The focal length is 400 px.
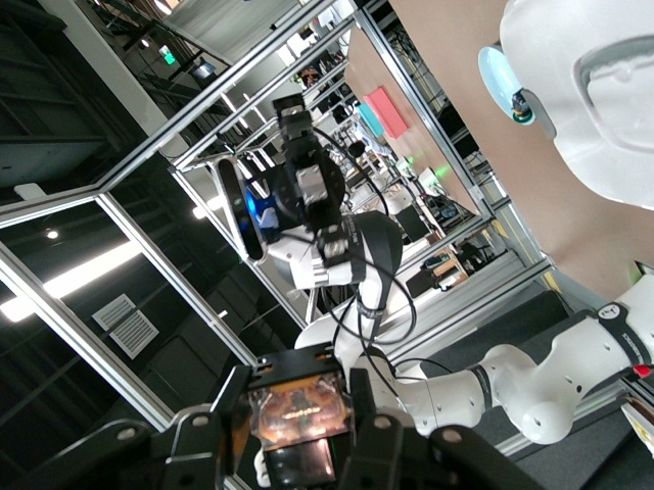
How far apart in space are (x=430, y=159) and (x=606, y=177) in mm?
2146

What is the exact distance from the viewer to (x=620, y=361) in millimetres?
737

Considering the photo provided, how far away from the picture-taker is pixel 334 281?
50.2cm

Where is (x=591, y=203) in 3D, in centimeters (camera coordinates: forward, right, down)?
(84.1, 56.1, -9.3)

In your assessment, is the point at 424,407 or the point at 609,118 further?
the point at 424,407

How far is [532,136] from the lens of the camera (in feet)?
2.940

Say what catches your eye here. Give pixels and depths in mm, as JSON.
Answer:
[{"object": "orange switch", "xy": [298, 407], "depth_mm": 137}]

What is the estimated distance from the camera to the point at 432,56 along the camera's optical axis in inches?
46.49

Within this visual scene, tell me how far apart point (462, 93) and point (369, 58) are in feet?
4.199

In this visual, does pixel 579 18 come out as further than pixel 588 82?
No

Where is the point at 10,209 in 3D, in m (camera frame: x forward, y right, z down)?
(1.141, -0.930, -0.108)

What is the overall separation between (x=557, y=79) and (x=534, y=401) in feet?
1.835

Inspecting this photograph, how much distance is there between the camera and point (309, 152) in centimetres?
44.1

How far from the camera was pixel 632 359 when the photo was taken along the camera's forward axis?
738 mm

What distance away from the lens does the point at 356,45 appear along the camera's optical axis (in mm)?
2365

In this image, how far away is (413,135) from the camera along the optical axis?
2481mm

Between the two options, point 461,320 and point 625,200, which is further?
point 461,320

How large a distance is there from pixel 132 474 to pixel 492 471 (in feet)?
0.298
